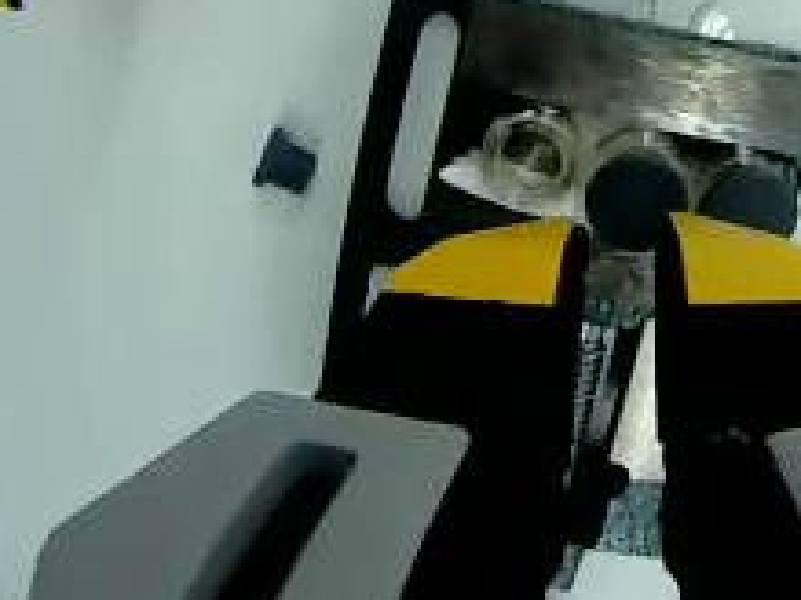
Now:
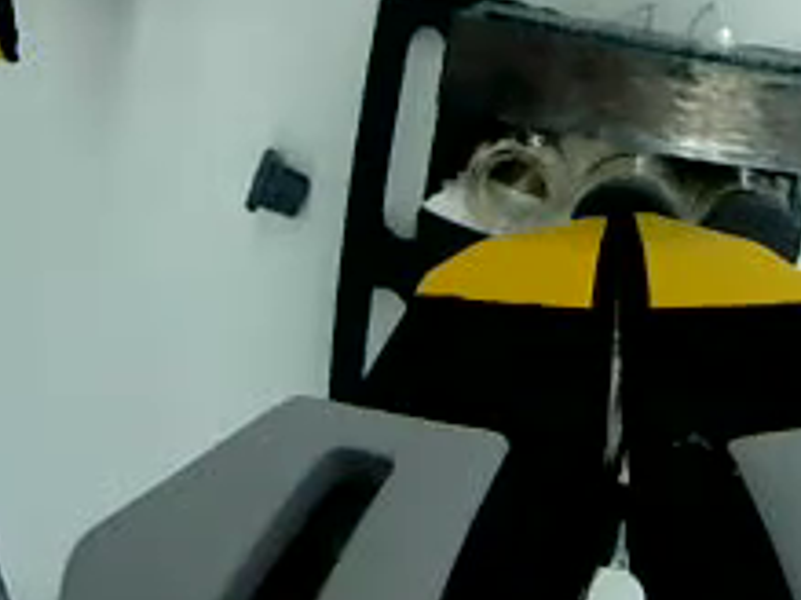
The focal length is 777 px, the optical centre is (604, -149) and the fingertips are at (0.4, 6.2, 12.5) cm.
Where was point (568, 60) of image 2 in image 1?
[581, 39]
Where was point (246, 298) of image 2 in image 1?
[242, 278]
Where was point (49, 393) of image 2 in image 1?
[31, 369]
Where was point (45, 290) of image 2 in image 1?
[35, 263]
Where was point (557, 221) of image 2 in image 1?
[564, 200]
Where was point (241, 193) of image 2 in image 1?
[247, 168]
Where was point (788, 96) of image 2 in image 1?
[788, 81]
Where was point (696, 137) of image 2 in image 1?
[700, 115]
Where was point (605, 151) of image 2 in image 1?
[614, 127]
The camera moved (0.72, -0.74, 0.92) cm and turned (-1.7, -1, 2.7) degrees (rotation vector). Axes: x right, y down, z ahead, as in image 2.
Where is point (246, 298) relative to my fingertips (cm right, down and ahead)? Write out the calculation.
In image 1: (242, 278)
Lens distortion: too large to triangulate
Depth ≈ 17.9 cm
Right of the camera ≈ -10.3 cm
Down from the camera ≈ 12.8 cm
From the fingertips = (right, down, depth) - fingertips = (-10.3, 12.8, 17.9) - (0.4, 6.2, 12.5) = (-10.7, 6.6, 5.4) cm
Would the fingertips close on that exact spot? no
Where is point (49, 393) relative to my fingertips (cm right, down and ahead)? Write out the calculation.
In image 1: (31, 369)
Lens distortion: too large to triangulate
Depth ≈ 17.2 cm
Right of the camera ≈ -19.9 cm
Down from the camera ≈ 19.4 cm
From the fingertips = (right, down, depth) - fingertips = (-19.9, 19.4, 17.2) - (0.4, 6.2, 12.5) = (-20.3, 13.2, 4.7) cm
Would the fingertips close on that exact spot? no
